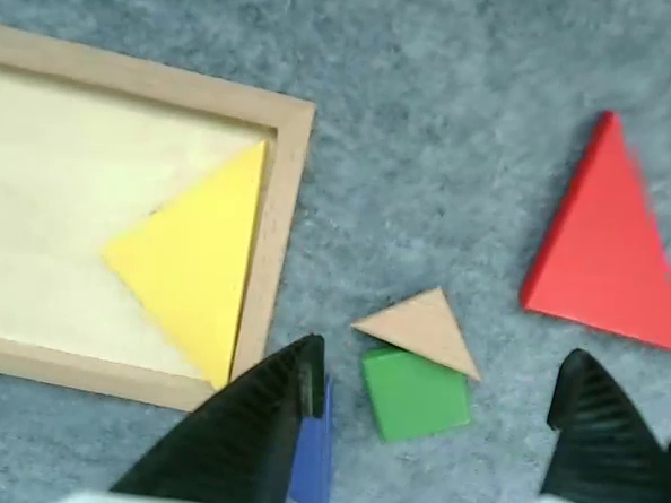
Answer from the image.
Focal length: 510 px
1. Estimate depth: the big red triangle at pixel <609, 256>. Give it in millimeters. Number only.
167
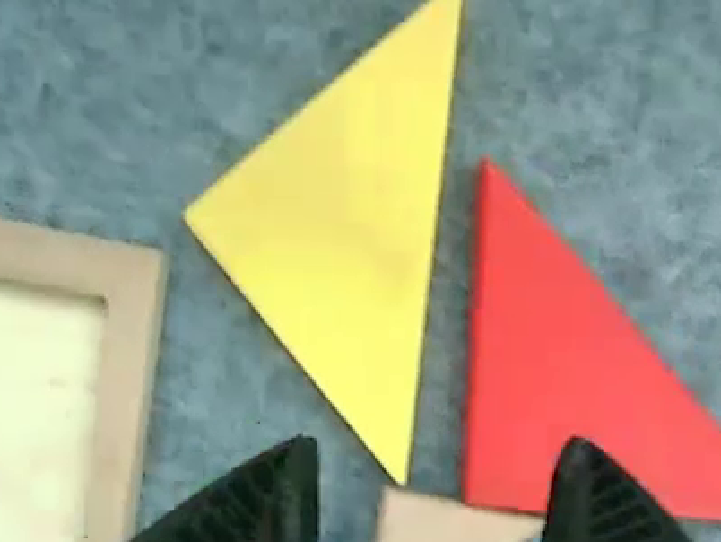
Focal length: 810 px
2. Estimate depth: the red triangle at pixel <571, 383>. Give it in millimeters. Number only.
160
